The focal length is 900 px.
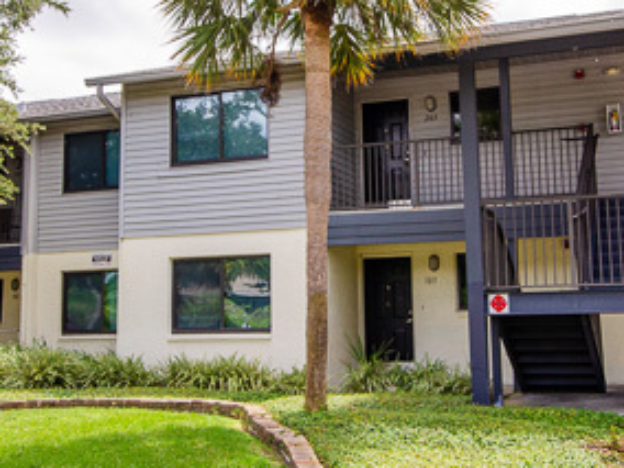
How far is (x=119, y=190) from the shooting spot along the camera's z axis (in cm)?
1656

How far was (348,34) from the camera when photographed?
10.9 metres

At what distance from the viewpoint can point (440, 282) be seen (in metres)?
15.0

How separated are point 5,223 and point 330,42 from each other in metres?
11.2

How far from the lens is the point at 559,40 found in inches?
439

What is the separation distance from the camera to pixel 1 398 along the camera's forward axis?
13492mm

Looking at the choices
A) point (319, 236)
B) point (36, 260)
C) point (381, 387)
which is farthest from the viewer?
point (36, 260)

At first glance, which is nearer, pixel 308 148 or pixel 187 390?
pixel 308 148

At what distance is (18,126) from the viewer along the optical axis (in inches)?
661

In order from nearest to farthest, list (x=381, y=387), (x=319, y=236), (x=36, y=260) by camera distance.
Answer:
(x=319, y=236) → (x=381, y=387) → (x=36, y=260)

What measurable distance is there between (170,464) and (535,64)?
932cm

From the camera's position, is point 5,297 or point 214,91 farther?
point 5,297

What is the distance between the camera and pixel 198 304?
608 inches

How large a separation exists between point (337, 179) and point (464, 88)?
3.56 metres

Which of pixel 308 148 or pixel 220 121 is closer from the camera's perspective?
pixel 308 148

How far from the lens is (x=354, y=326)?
1533 cm

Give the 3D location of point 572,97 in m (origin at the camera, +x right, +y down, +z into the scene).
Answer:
(4.20, -2.20, 14.32)

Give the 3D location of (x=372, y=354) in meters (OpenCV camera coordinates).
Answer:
(1.01, 2.00, 15.14)

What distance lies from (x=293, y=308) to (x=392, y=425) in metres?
5.56

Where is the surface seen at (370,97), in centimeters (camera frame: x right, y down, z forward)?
(102, -238, 1556)

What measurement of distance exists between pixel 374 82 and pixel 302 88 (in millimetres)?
1388

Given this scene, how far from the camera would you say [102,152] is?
57.5 ft

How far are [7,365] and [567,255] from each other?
9262mm
